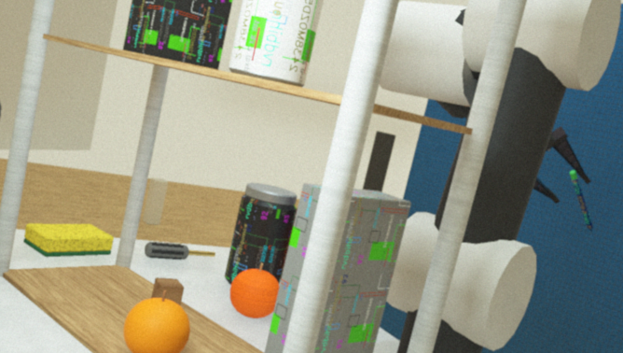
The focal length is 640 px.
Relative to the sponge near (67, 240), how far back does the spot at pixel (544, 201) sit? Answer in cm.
16.7 centimetres
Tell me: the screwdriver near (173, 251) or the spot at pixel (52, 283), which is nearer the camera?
The spot at pixel (52, 283)
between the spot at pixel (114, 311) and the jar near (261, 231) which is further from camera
The jar near (261, 231)
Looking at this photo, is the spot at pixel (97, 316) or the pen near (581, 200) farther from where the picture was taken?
The pen near (581, 200)
